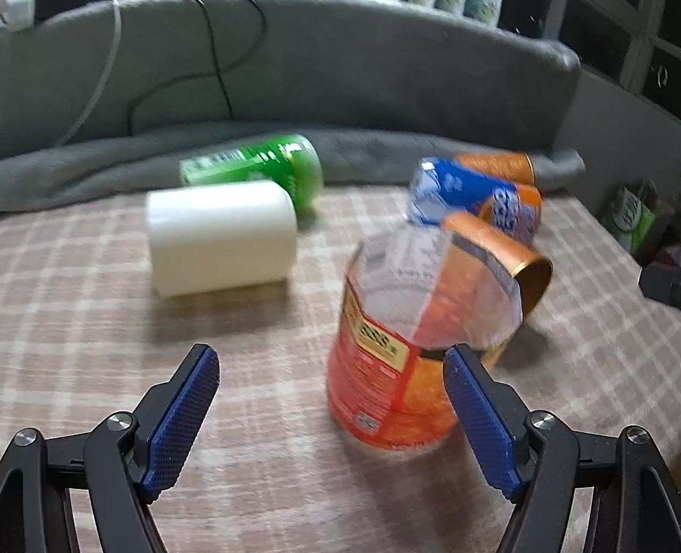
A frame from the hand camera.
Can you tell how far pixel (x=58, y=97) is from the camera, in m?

Maybe 0.254 metres.

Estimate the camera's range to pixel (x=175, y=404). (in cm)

Approximately 8.0 centimetres.

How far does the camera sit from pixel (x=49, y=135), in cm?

It's about 27.8 centimetres away.

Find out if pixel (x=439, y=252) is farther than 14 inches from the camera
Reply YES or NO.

NO.

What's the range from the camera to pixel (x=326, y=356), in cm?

22.6 centimetres.

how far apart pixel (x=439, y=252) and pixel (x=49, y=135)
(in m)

It comes to 0.412 metres.

